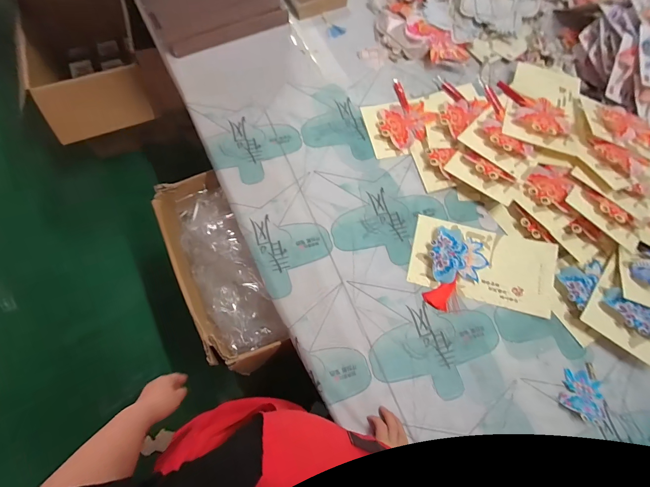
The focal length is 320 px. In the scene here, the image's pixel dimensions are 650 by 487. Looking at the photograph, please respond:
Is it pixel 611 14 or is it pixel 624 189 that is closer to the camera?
pixel 624 189

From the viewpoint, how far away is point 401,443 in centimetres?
59.7

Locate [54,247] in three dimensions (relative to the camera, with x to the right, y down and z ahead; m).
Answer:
(-1.167, 0.016, 1.383)

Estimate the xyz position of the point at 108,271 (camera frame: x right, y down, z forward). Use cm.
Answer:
(-97.5, 12.5, 143.9)

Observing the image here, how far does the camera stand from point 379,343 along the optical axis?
686mm

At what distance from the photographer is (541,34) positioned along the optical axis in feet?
3.30

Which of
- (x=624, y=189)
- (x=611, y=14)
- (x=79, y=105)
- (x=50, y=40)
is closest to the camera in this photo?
(x=624, y=189)

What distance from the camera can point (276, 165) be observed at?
820 millimetres

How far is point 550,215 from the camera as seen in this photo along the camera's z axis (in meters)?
0.74

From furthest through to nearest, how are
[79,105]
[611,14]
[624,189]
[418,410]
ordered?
1. [79,105]
2. [611,14]
3. [624,189]
4. [418,410]

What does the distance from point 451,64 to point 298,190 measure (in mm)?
595

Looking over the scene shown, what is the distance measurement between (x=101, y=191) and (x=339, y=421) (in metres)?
1.45

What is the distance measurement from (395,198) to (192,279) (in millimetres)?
572

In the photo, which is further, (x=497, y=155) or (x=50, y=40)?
(x=50, y=40)

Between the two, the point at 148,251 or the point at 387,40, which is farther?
the point at 148,251

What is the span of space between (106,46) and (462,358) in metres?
1.99

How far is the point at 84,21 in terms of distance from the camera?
1.44 m

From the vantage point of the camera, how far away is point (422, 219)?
770 mm

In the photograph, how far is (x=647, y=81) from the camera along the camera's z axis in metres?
0.81

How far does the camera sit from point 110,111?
119.6cm

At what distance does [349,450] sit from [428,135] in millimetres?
758

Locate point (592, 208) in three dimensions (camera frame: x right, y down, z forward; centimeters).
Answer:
(58.7, -7.7, 70.4)

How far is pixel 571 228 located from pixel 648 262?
0.16m
